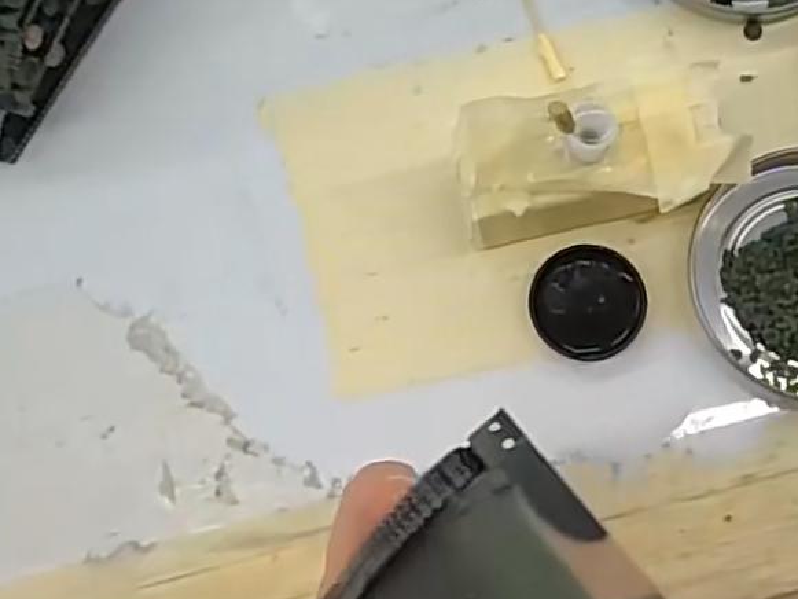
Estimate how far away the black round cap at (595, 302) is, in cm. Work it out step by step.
Edge pixels: (527, 302), (648, 302)
Physical span ≈ 3.8 cm
Apparent span = 648 − 527 = 121 px
Focal length ≈ 880 px
Distance = focal length × physical span / apparent span = 880 × 3.8 / 121 = 27.6 cm
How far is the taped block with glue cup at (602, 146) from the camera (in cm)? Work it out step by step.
Edge pixels: (464, 197), (749, 138)
Physical span ≈ 9.0 cm
Apparent span = √((749 − 464)² + (197 − 138)²) = 291 px
Distance = focal length × physical span / apparent span = 880 × 9.0 / 291 = 27.2 cm
